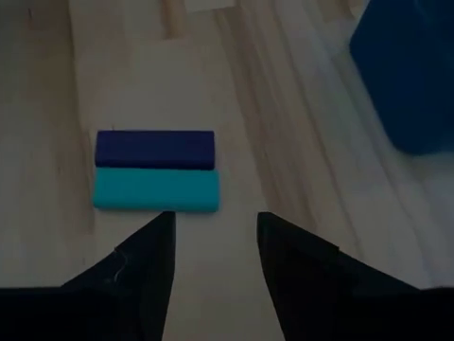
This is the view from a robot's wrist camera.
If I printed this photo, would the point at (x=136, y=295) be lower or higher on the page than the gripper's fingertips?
lower

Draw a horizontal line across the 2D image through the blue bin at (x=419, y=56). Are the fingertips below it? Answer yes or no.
yes

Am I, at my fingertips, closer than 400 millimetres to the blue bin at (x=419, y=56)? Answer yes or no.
yes

